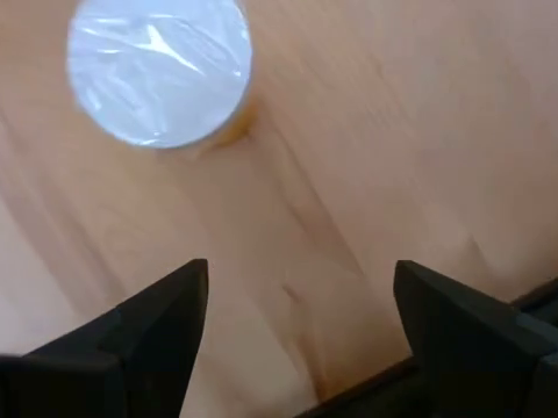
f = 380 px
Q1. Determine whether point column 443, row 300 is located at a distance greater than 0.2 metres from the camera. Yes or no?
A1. no

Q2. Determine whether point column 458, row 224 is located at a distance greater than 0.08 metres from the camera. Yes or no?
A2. yes

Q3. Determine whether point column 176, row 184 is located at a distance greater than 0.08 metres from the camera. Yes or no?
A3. yes

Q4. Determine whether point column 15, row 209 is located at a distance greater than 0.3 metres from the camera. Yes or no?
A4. no

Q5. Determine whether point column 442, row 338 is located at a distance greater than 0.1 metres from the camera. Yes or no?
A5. no

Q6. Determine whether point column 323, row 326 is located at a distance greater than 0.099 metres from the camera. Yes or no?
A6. yes

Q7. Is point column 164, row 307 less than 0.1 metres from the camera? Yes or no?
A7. yes

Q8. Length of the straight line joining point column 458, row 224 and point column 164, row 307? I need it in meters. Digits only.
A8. 0.13

